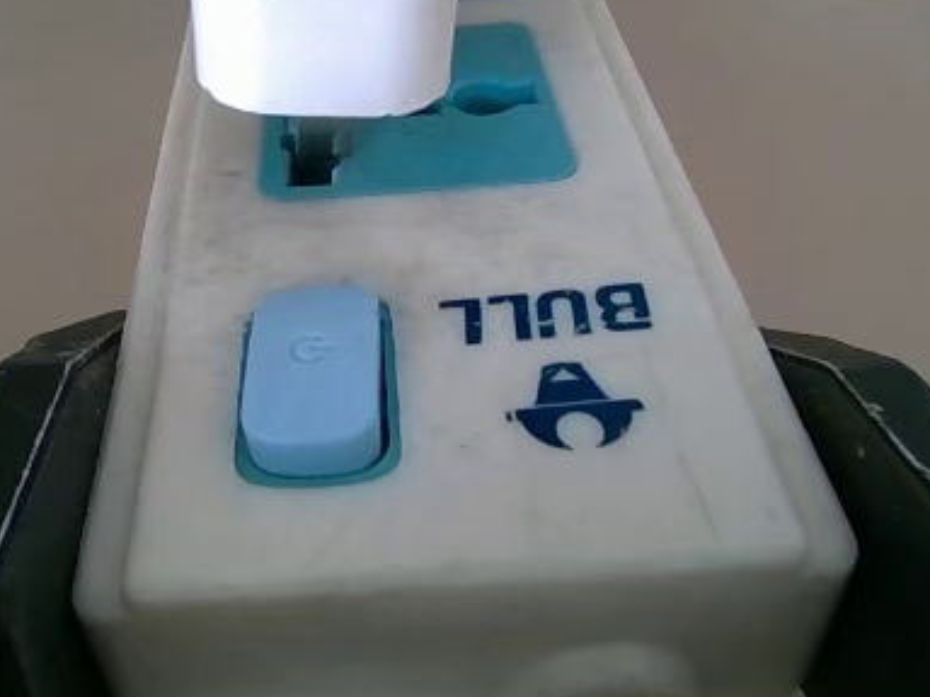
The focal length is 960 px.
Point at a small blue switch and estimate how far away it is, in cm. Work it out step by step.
Location: (311, 393)
Edges: (243, 382), (381, 382)
Apparent size = 381 − 243 = 138 px
Physical size ≈ 1.1 cm
Depth = focal length × physical size / apparent size = 960 × 1.1 / 138 = 7.7 cm
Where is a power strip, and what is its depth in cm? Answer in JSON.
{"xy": [601, 531], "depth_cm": 6.6}
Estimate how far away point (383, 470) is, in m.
0.07
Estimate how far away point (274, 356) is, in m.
0.07
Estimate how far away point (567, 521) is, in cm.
6.7
